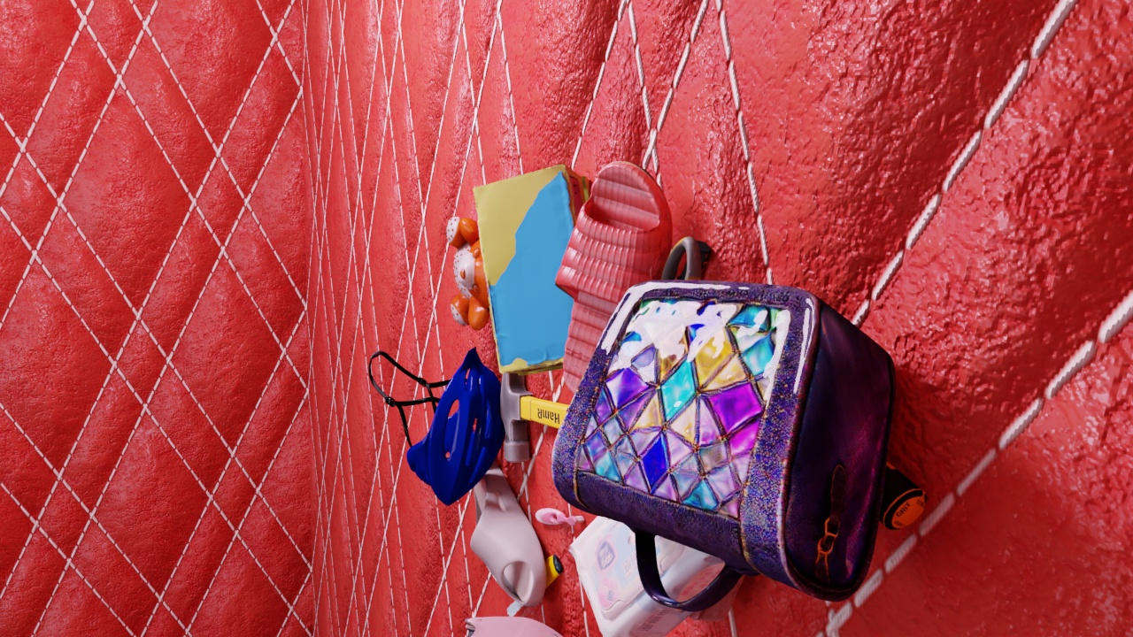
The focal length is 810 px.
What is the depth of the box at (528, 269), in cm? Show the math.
Endpoints: (528, 172), (556, 368)
Actual size ≈ 22.4 cm
Size in the image = √((556 − 528)² + (368 − 172)²) = 198 px
Depth = focal length × actual size / size in the image = 810 × 22.4 / 198 = 91.6 cm
